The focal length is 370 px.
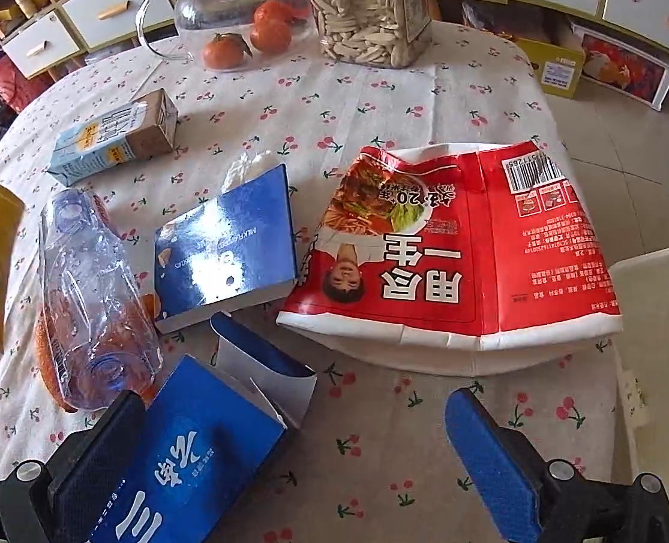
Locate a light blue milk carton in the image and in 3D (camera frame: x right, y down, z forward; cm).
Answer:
[112,138], at (-17.6, -11.2, 24.7)

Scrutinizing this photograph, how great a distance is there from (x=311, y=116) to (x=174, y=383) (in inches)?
8.33

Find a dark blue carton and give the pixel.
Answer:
(226, 255)

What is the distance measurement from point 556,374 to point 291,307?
5.46 inches

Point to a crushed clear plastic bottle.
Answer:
[91,296]

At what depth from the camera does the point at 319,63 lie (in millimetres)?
297

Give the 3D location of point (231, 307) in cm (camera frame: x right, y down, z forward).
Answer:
(-4.7, 1.6, 16.4)

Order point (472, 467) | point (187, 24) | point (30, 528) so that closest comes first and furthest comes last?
point (30, 528), point (472, 467), point (187, 24)

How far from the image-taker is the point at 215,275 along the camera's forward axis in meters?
0.162

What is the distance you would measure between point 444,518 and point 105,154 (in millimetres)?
335

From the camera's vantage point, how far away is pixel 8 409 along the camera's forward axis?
181 millimetres

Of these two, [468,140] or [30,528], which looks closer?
[30,528]

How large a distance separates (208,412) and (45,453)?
0.516 feet

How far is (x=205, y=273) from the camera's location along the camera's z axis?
0.543ft

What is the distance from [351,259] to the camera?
0.156m

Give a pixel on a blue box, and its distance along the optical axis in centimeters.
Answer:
(187,491), 11.7 centimeters

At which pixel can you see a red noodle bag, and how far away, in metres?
(466, 255), 0.154 metres

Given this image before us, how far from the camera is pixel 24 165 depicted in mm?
328

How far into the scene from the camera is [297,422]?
6.00 inches

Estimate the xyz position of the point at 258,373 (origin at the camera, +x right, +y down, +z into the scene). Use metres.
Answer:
(-0.029, 0.040, 0.140)

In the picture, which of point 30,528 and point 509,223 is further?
point 509,223

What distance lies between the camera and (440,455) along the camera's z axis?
14.9 cm
